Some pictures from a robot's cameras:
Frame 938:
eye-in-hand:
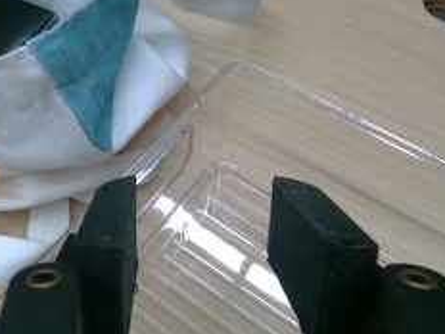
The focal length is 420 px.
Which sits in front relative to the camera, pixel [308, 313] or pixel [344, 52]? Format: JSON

{"estimate": "pixel [308, 313]"}

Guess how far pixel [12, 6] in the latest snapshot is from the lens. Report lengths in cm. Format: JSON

{"estimate_cm": 23.8}

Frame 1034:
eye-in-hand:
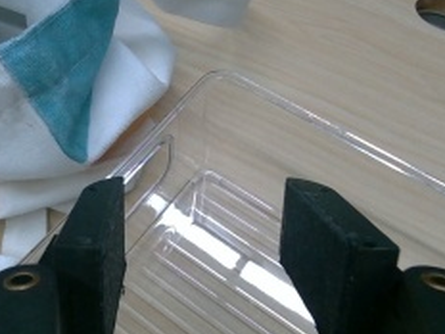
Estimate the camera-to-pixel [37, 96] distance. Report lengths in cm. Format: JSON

{"estimate_cm": 15.7}

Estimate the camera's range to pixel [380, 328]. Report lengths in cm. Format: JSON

{"estimate_cm": 7.9}

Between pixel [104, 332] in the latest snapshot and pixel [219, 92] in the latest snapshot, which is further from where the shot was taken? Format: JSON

{"estimate": "pixel [219, 92] in the latest snapshot"}

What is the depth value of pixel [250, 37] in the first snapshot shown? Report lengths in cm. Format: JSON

{"estimate_cm": 32.9}

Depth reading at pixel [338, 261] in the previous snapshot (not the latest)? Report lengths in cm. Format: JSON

{"estimate_cm": 7.5}

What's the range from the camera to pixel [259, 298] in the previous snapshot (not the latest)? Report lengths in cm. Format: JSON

{"estimate_cm": 21.3}

